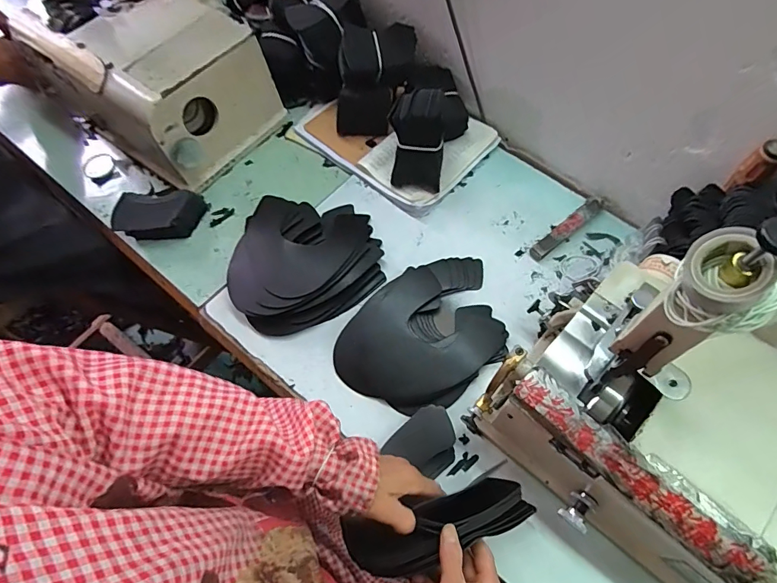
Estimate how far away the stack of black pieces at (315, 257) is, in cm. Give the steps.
Edge pixels: (226, 273), (385, 274)
True span across the line of sight ≈ 24.4 cm
Span in the image = √((385 − 226)² + (274 − 273)²) = 159 px
Focal length ≈ 430 px
Depth = focal length × true span ÷ span in the image = 430 × 24.4 ÷ 159 = 66.0 cm
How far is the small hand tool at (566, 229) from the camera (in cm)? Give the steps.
Edge pixels: (531, 257), (601, 200)
True span across the line of sight ≈ 14.3 cm
Span in the image = √((601 − 531)² + (257 − 200)²) = 90 px
Depth = focal length × true span ÷ span in the image = 430 × 14.3 ÷ 90 = 68.3 cm
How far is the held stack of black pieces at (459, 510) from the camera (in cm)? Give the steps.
Edge pixels: (353, 561), (531, 503)
True span across the line of sight ≈ 19.7 cm
Span in the image = √((531 − 353)² + (561 − 503)²) = 187 px
Depth = focal length × true span ÷ span in the image = 430 × 19.7 ÷ 187 = 45.3 cm
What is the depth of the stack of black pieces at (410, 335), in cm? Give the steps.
Edge pixels: (350, 389), (481, 260)
True span across the line of sight ≈ 26.4 cm
Span in the image = √((481 − 350)² + (389 − 260)²) = 184 px
Depth = focal length × true span ÷ span in the image = 430 × 26.4 ÷ 184 = 61.7 cm
